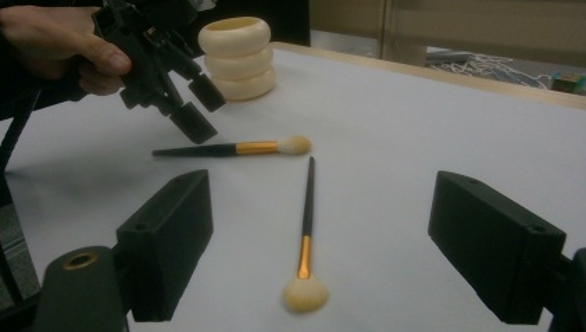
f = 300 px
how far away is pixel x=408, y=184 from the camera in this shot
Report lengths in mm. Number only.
279
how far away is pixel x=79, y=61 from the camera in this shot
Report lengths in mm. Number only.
282
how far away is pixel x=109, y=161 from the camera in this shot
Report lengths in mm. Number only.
355
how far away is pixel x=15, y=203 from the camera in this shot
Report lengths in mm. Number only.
309
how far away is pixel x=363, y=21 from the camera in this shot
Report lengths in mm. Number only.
1770
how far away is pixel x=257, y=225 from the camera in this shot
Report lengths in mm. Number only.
255
